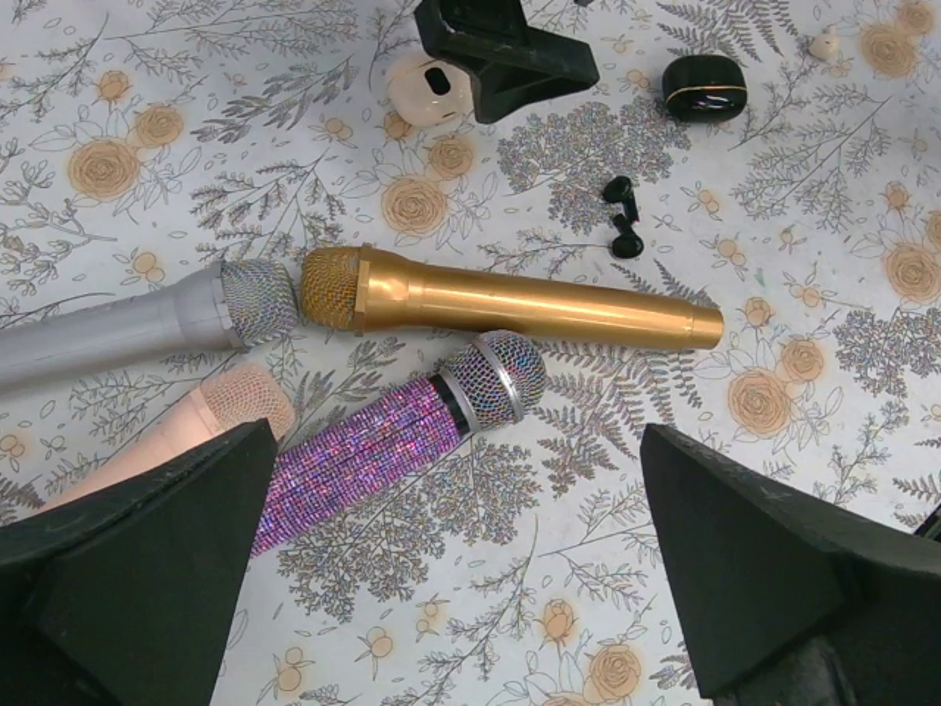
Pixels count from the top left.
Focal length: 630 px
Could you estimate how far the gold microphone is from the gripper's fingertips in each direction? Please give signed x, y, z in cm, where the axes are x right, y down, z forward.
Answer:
(-4.4, -5.4, 17.0)
